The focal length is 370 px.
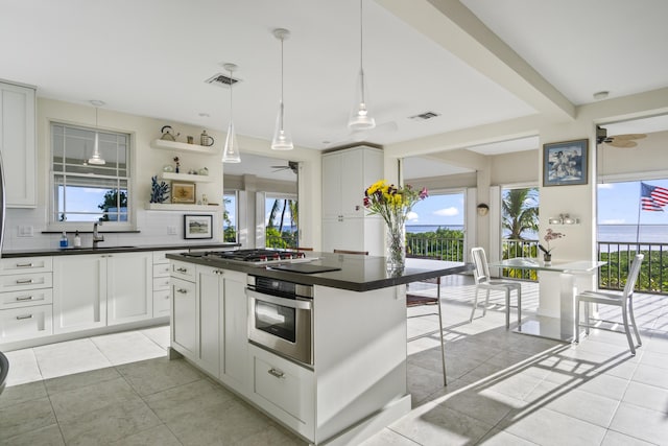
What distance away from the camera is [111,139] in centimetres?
468

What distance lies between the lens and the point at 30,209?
4.02 meters

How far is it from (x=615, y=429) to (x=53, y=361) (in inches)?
162

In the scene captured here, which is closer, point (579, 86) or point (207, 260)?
point (207, 260)

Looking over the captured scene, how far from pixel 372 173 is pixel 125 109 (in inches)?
147

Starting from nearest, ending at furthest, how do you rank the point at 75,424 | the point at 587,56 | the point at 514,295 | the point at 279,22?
1. the point at 75,424
2. the point at 279,22
3. the point at 587,56
4. the point at 514,295

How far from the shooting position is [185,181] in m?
5.08

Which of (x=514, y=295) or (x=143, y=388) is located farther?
(x=514, y=295)

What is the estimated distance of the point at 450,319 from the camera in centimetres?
450

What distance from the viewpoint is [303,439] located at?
77.3 inches

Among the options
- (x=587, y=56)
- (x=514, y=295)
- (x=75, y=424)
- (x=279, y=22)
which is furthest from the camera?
(x=514, y=295)

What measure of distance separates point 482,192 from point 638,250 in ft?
9.58

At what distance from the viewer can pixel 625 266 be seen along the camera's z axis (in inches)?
262

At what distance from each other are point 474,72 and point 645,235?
5984 millimetres

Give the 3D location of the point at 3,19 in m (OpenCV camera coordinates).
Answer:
(-2.28, -1.40, 2.57)

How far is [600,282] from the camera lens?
684cm

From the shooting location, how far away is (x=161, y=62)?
3227 mm

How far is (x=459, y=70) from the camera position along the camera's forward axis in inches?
135

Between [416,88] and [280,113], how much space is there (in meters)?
1.75

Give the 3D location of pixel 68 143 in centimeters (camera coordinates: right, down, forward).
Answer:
(-311, -93, 437)

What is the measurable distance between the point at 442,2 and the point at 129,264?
386 centimetres

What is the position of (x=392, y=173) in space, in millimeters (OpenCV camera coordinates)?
(1044, -869, 6605)

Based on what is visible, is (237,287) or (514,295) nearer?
(237,287)
